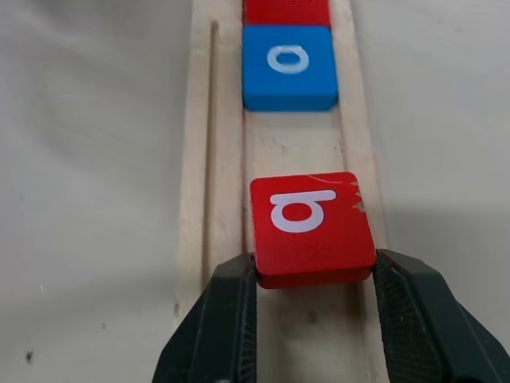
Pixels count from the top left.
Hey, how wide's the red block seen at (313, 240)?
~3 cm
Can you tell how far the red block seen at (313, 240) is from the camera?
~10 cm
